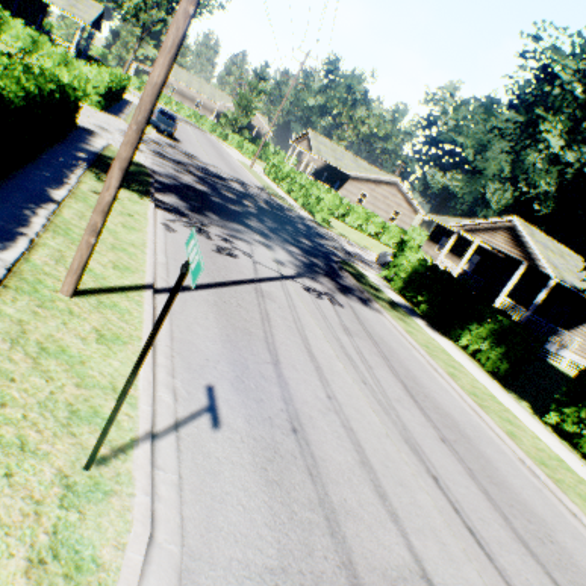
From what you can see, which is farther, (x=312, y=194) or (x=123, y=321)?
(x=312, y=194)

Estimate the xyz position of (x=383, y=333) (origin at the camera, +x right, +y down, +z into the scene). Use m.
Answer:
(2.75, 1.27, 15.15)

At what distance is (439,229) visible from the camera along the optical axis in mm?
48136

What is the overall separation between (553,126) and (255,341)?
952cm

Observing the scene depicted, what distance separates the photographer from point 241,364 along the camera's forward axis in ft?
26.1

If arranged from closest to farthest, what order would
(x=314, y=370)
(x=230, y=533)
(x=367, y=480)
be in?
(x=230, y=533), (x=367, y=480), (x=314, y=370)

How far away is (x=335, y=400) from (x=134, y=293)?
3.96 metres

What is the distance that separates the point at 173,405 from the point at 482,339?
15.1 meters

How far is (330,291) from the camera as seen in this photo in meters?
16.7

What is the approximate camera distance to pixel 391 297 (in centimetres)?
2154

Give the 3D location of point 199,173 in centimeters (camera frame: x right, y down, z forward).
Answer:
(-524, -657, 2645)

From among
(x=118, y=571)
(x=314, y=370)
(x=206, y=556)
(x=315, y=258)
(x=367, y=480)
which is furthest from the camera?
(x=315, y=258)

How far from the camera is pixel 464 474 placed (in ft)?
28.5

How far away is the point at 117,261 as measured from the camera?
883 centimetres

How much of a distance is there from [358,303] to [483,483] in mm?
9042

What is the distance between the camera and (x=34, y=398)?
15.0 ft

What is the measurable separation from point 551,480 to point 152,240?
10185 millimetres

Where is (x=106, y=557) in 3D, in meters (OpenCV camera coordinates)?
(-1.41, 1.99, 3.52)

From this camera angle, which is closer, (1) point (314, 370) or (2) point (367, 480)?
(2) point (367, 480)

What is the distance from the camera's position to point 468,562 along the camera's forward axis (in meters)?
6.27

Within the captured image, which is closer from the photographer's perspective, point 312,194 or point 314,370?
point 314,370

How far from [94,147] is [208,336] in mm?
12420

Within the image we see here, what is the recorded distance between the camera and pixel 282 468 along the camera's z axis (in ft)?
19.5
